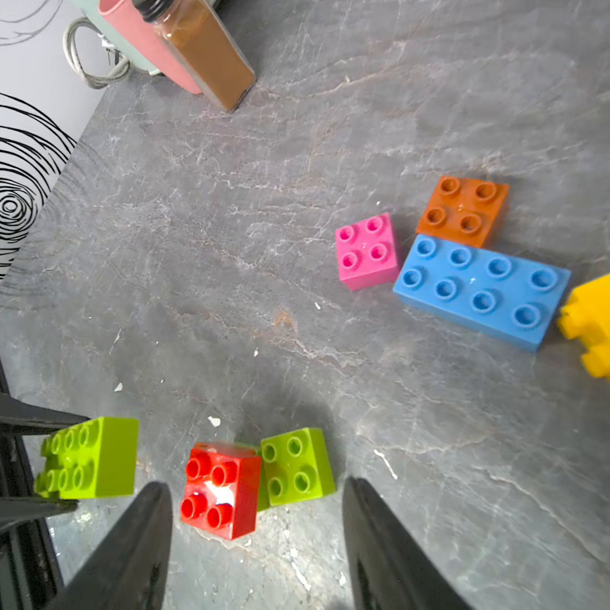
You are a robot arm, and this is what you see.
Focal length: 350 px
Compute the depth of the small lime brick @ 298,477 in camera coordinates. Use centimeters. 17.8 centimetres
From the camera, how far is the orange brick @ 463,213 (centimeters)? 17.1 centimetres
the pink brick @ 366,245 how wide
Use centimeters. 3.1 centimetres
